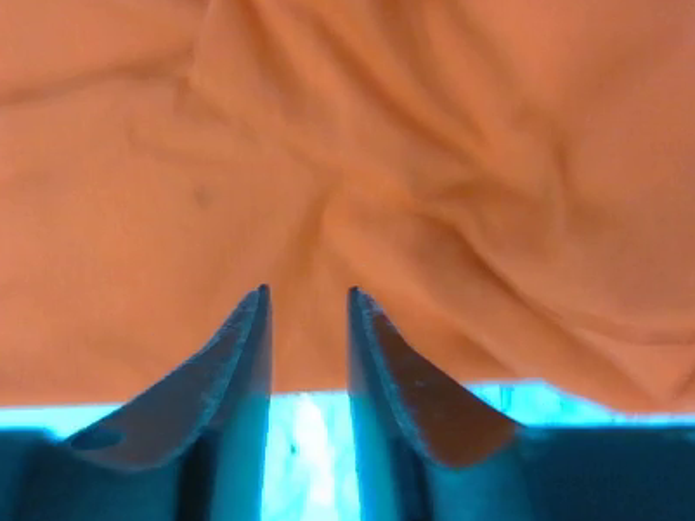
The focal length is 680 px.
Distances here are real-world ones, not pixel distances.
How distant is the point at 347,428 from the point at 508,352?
6.4 centimetres

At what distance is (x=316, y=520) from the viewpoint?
256mm

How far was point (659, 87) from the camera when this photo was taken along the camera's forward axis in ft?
0.684

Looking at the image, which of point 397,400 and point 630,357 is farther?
point 630,357

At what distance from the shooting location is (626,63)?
0.209 meters

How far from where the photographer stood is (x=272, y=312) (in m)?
0.245

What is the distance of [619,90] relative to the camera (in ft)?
0.692

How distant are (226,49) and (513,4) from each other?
98 mm

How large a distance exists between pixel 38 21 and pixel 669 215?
23.6 cm

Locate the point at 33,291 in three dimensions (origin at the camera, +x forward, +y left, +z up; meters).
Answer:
(0.268, 0.126, -0.013)

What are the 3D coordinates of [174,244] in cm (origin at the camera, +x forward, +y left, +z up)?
(25.2, 6.5, 0.6)

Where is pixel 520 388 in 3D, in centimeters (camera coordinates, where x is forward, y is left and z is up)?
(23.3, -5.8, -4.3)

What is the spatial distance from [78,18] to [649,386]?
239 millimetres

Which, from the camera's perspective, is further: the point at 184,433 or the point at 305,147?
the point at 305,147

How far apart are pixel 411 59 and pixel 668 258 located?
4.06 inches

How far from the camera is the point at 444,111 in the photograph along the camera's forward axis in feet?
0.730

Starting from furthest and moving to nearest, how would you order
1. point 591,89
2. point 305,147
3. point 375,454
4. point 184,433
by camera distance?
point 305,147
point 591,89
point 375,454
point 184,433

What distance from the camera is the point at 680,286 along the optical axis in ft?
0.710

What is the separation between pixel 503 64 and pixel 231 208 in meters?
0.106

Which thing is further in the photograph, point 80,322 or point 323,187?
point 80,322

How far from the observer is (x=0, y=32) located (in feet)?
0.834

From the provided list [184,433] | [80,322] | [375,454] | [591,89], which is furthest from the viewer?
[80,322]

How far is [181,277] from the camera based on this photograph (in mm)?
253
